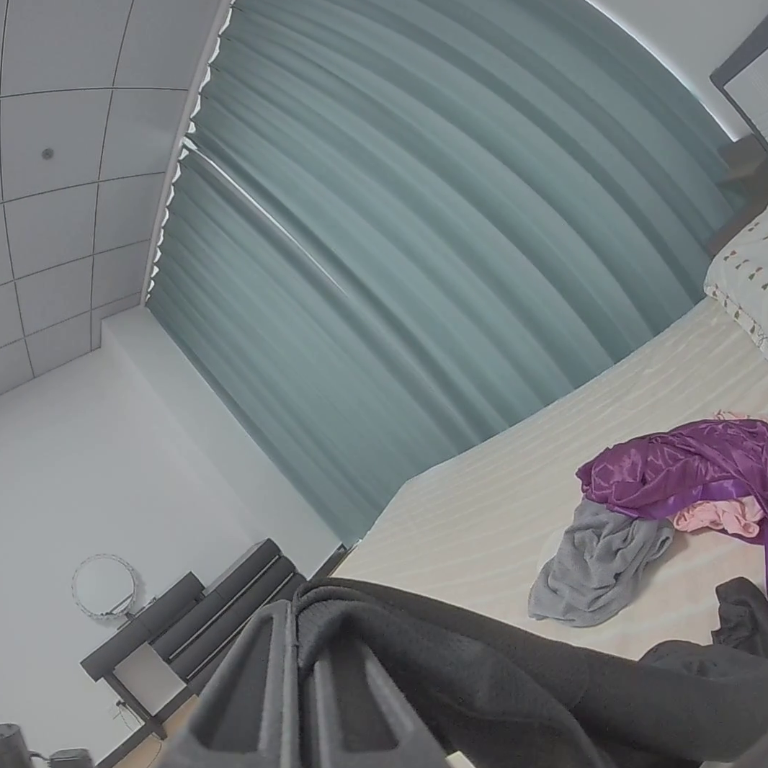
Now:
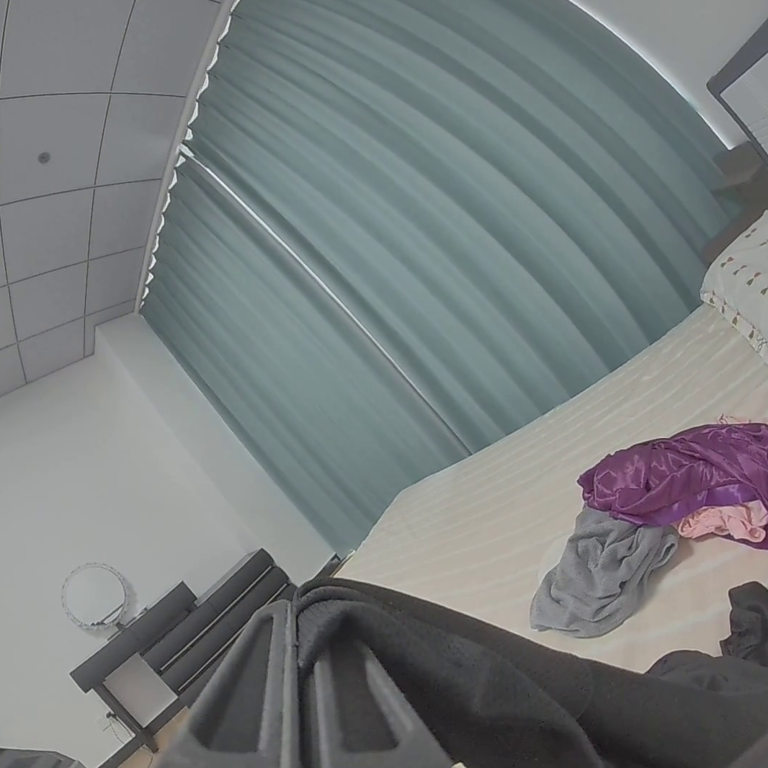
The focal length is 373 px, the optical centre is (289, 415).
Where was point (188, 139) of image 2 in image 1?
[191, 132]
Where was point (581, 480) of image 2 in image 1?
[580, 473]
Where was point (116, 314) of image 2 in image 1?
[122, 307]
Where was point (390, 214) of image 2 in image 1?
[394, 206]
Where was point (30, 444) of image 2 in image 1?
[39, 437]
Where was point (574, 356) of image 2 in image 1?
[578, 347]
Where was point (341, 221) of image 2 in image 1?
[345, 213]
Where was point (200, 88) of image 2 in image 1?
[202, 81]
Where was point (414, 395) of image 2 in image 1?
[419, 386]
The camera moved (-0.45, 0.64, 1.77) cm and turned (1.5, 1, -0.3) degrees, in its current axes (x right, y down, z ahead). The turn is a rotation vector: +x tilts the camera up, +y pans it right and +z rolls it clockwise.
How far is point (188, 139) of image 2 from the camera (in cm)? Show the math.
Same point in image 1: (191, 132)
Lens distortion: too large to triangulate
Depth by eye ≈ 203.9 cm
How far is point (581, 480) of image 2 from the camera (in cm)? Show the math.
Same point in image 1: (580, 473)
Lens distortion: too large to triangulate
Depth by eye ≈ 52.0 cm
